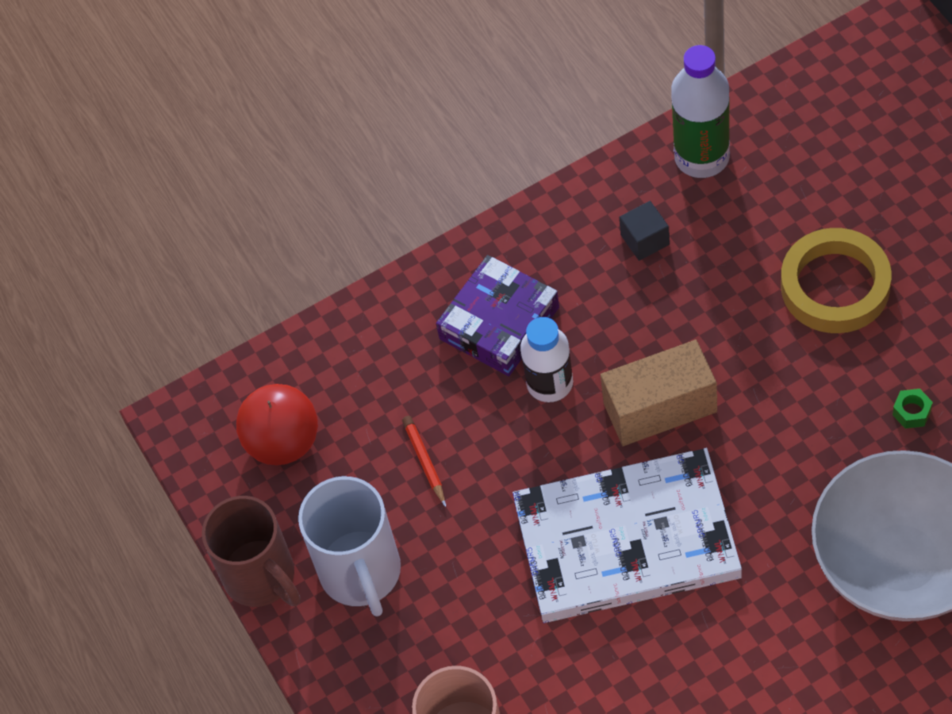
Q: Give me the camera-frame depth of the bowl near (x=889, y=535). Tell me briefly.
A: It's about 217 centimetres away.
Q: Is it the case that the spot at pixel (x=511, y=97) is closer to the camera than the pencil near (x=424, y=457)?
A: no
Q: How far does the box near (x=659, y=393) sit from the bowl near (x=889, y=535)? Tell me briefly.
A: approx 25 centimetres
